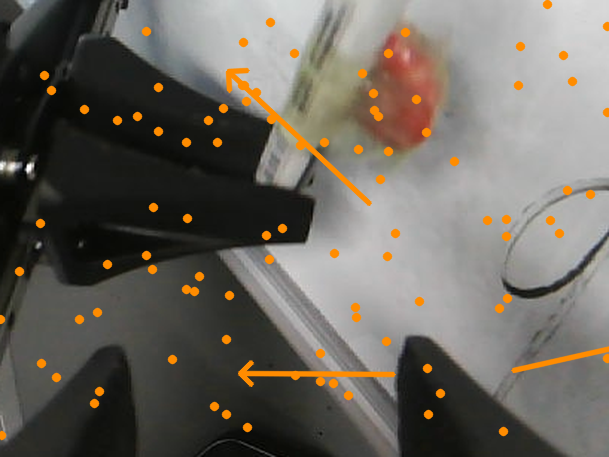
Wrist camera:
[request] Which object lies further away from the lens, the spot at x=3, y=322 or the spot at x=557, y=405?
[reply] The spot at x=557, y=405.
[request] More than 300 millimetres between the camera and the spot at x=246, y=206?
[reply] No.
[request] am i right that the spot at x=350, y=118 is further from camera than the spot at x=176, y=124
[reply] No.
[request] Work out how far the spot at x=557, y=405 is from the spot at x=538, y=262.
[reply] Approximately 42 millimetres.
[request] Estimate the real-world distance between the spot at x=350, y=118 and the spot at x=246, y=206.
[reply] Approximately 40 millimetres.
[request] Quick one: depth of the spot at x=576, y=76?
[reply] Approximately 181 millimetres.
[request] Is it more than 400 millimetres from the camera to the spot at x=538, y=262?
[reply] No.
